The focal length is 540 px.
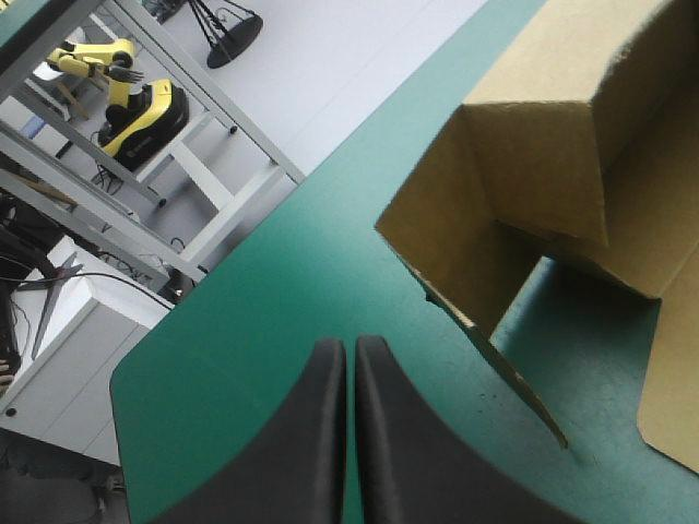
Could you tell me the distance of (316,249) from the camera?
64.1 cm

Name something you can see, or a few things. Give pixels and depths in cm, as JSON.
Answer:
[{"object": "box", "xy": [535, 142], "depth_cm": 33.7}]

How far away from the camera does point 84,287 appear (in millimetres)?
1478

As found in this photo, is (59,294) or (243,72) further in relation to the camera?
(243,72)

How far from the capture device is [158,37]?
5.510 feet

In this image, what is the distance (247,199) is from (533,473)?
1.845 meters

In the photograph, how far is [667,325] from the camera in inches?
14.79

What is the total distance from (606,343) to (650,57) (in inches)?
9.37

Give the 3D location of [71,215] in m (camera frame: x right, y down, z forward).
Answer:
(-0.923, -0.066, 1.840)

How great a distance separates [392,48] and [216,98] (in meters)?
0.853

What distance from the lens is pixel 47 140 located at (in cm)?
334.4

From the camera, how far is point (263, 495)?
63 mm

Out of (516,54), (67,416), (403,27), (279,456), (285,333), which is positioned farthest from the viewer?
(403,27)

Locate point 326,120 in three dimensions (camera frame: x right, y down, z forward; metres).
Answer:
(-0.081, -0.488, 2.292)

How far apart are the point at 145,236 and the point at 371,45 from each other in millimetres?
1296

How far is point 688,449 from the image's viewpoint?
33.0cm

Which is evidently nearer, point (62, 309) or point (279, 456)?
point (279, 456)

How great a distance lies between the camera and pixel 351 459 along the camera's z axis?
0.460m
